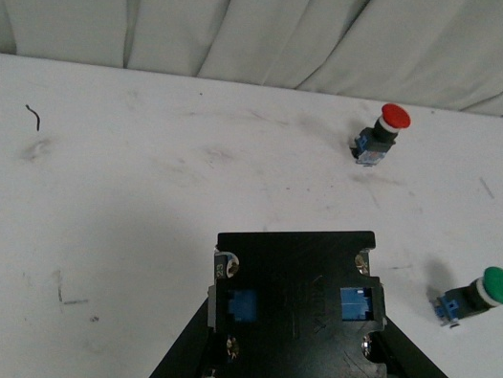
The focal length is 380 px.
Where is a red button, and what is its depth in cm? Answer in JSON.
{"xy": [396, 117], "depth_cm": 43.7}
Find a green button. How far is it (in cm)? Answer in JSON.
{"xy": [500, 286], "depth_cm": 34.0}
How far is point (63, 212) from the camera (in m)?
0.319
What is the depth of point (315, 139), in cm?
48.2
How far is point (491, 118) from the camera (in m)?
0.663
